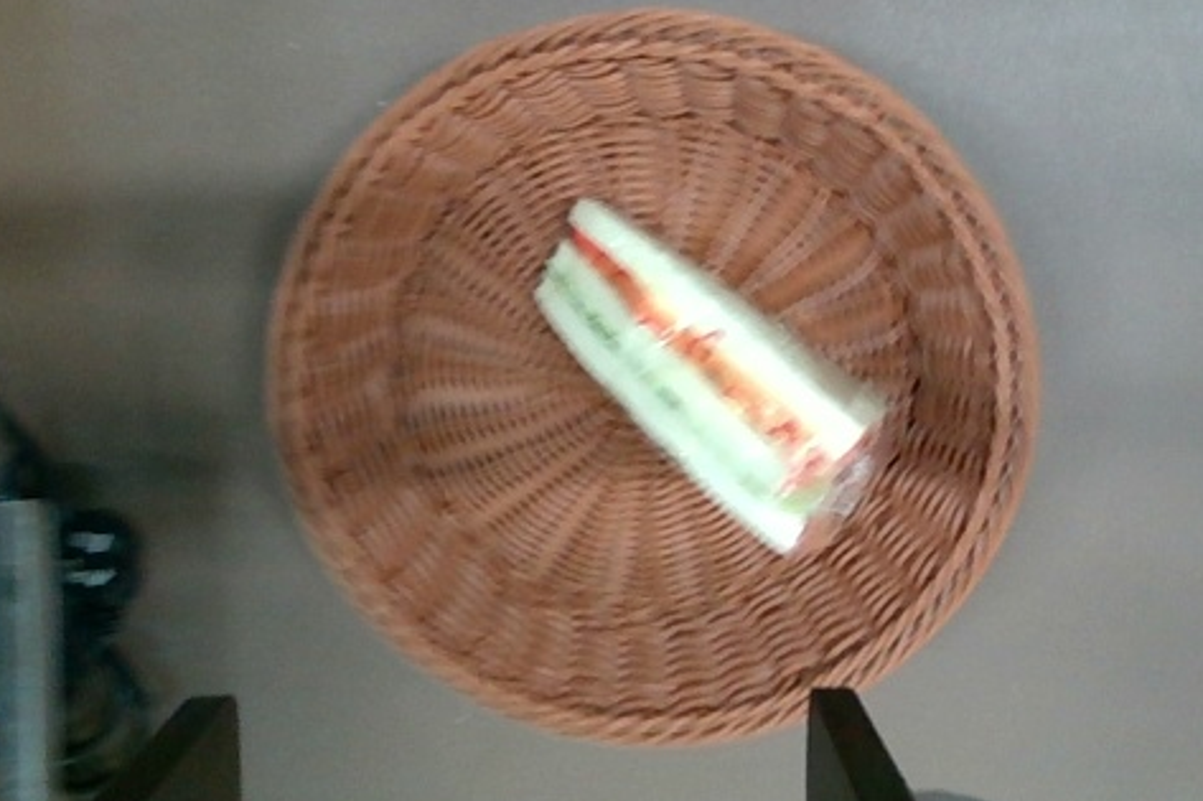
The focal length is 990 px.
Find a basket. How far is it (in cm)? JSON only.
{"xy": [392, 453], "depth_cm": 41.8}
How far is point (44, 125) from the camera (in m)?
0.414
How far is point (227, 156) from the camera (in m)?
0.414
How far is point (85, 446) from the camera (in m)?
0.448
